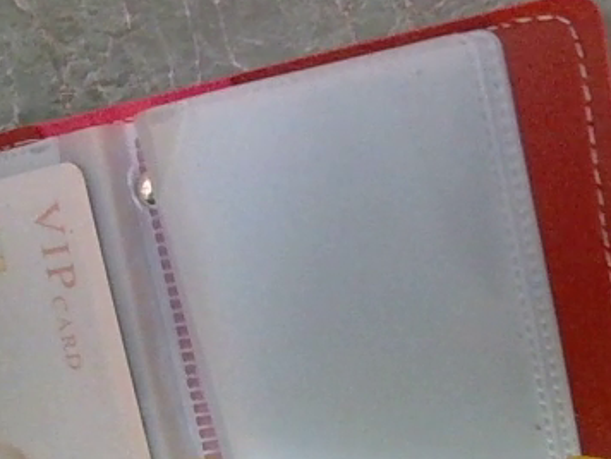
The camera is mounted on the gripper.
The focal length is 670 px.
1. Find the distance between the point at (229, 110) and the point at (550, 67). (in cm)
4.8cm.
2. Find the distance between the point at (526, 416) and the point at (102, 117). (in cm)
8.9cm.
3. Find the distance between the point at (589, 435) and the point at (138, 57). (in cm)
9.9cm.
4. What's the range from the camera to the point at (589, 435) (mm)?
96mm.
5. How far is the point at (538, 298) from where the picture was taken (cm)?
9.4cm.
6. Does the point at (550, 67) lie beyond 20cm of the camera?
Nope.
